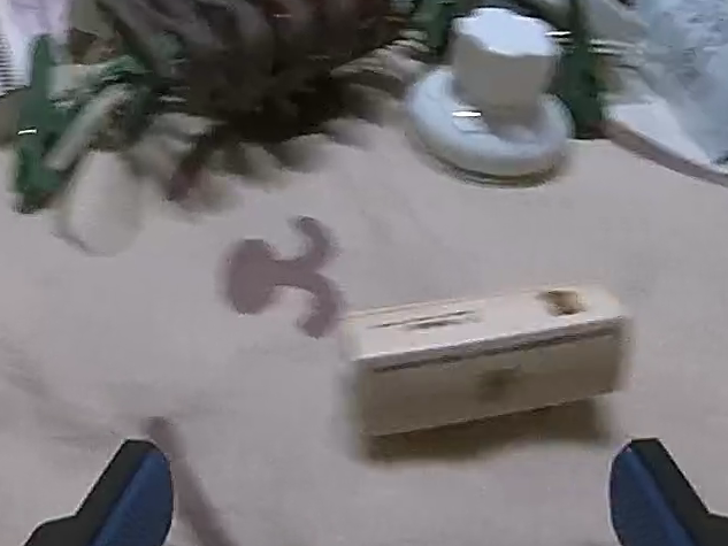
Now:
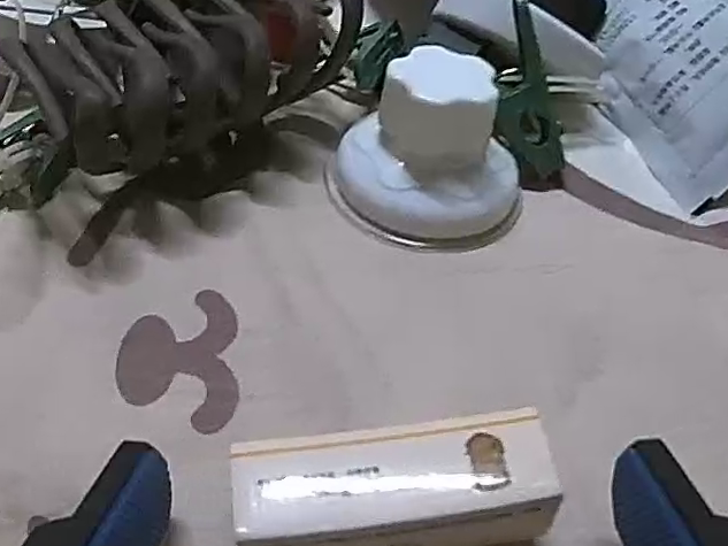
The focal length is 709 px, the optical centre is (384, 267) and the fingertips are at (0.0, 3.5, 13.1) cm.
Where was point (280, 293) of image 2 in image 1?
[371, 218]
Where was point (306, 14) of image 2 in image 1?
out of view
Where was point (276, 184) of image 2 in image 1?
[353, 129]
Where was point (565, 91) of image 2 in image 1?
[606, 52]
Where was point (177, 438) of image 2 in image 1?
[288, 342]
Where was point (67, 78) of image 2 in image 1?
[172, 26]
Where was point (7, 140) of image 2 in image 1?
[98, 85]
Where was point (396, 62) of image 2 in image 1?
[461, 21]
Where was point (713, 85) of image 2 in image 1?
out of view
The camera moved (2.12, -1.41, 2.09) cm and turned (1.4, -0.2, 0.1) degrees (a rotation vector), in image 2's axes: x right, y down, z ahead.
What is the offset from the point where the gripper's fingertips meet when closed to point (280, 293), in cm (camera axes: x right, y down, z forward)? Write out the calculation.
Match in image 1: (371, 218)
Lens distortion: small
Corrected for the turn = (371, 218) rotated by (-1.4, 0.2, -0.1) degrees = (373, 235)
Disparity in x = 373 - 280 = 93 px
Pixels from centre = 373 - 384 = -11 px
Depth = (focal length × move right - pixels from centre × move ahead) / disparity = (709 × 2.12 - (-11) × 2.09) / 93 = (1503.08 - (-22.99)) / 93 = 1526.07 / 93 = 16.4 cm
Right of the camera = (x - centre x) × depth / focal length = (280 - 384) × 16.4 / 709 = -2.4 cm
Down from the camera = (y - centre y) × depth / focal length = (293 - 267) × 16.4 / 709 = 0.6 cm
Offset = (right, down, depth) - fingertips = (-2.4, 0.6, 16.4) - (0.0, 3.5, 13.1) = (-2.4, -2.9, 3.3) cm
Would closing now pinch that exact spot? no
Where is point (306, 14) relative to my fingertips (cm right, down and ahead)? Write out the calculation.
Match in image 1: out of view, so can't triangulate
Estimated depth ≈ 17.7 cm
Right of the camera ≈ -2.1 cm
Down from the camera ≈ -6.6 cm
Offset = (right, down, depth) - fingertips = (-2.1, -6.6, 17.7) - (0.0, 3.5, 13.1) = (-2.1, -10.1, 4.6) cm
Would closing now pinch that exact spot? no
